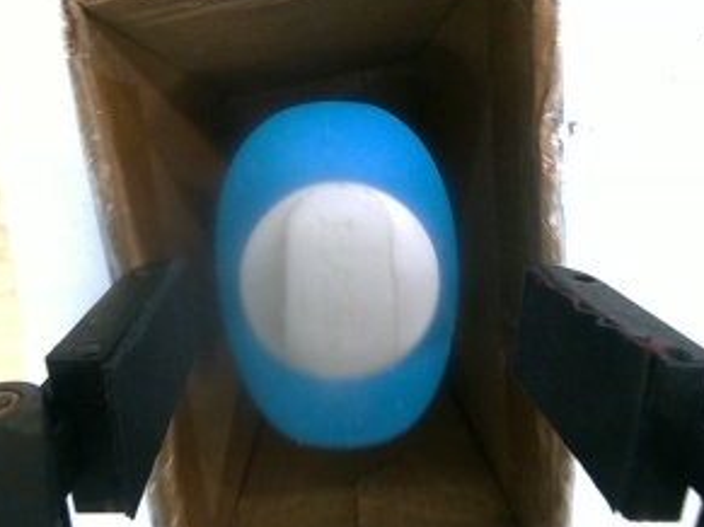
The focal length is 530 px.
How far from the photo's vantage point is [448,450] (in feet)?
0.55

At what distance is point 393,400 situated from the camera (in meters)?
0.12

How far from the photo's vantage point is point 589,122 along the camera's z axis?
281 millimetres

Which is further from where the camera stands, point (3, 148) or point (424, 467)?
point (3, 148)

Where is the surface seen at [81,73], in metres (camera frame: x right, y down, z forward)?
(-0.062, -0.044, 0.115)

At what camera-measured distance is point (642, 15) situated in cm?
27.5

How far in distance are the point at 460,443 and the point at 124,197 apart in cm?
12.6

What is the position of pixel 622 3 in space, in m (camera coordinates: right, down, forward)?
(0.134, -0.130, 0.274)

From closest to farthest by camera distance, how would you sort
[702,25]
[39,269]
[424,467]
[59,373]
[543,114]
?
1. [59,373]
2. [543,114]
3. [424,467]
4. [702,25]
5. [39,269]

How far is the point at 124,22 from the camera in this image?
0.13 metres

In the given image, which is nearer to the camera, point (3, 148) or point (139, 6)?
point (139, 6)

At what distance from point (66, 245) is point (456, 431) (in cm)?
24.4

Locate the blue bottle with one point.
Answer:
(337, 279)

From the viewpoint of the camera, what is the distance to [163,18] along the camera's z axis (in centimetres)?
12.9

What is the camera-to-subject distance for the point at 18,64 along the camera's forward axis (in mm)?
279

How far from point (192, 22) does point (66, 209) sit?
0.661ft

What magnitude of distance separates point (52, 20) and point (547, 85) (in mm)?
281

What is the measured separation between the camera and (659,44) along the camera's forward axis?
0.28 metres
